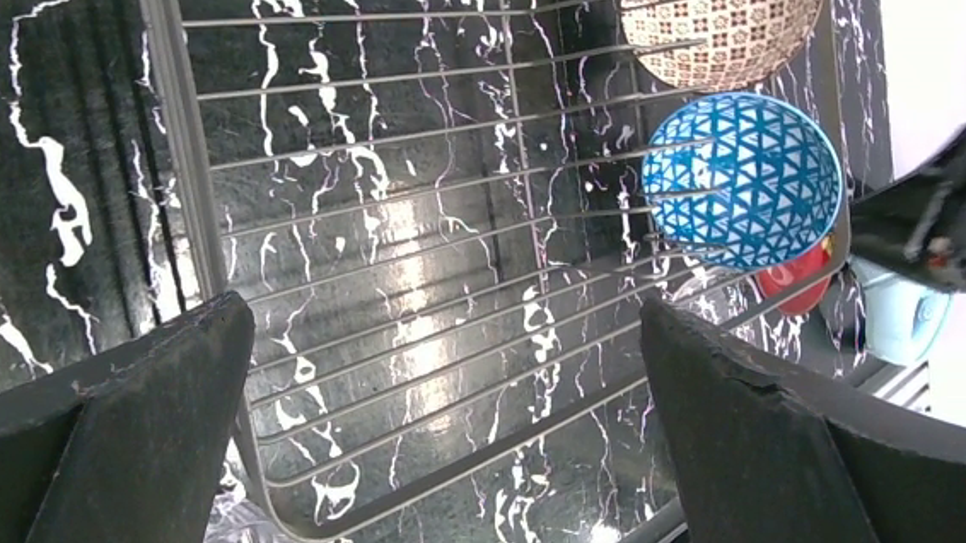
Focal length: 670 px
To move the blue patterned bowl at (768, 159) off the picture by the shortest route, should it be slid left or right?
Right.
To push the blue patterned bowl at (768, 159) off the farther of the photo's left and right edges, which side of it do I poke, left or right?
Right.
